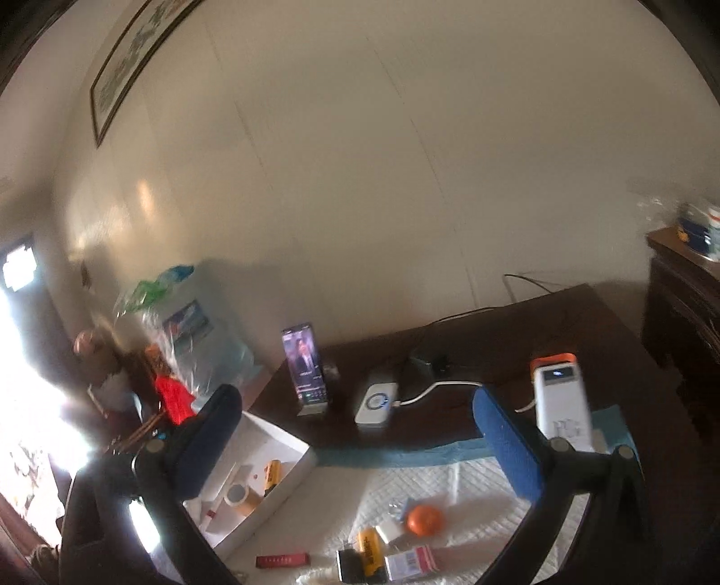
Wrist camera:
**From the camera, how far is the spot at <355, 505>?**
302 mm, roughly.

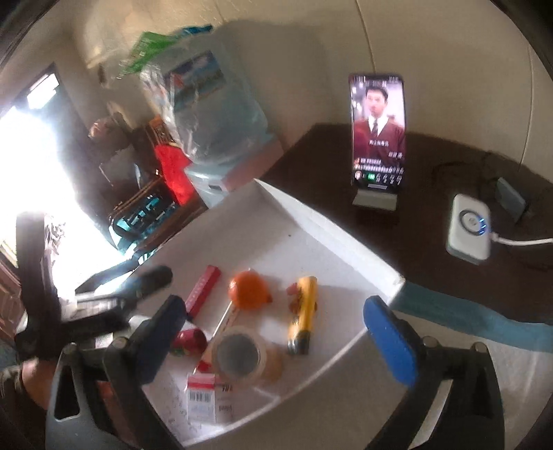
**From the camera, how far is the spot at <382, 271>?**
169 mm, roughly.

